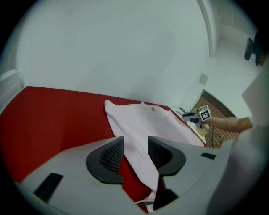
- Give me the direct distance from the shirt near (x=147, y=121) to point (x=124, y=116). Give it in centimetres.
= 10.8
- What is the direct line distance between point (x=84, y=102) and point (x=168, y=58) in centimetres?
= 54.7
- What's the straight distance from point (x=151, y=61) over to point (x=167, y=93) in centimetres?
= 38.0
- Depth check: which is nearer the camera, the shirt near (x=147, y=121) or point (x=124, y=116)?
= point (x=124, y=116)
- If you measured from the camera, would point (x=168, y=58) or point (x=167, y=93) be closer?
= point (x=168, y=58)
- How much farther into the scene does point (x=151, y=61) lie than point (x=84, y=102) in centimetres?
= 11.1
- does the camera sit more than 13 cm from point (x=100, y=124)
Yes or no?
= Yes
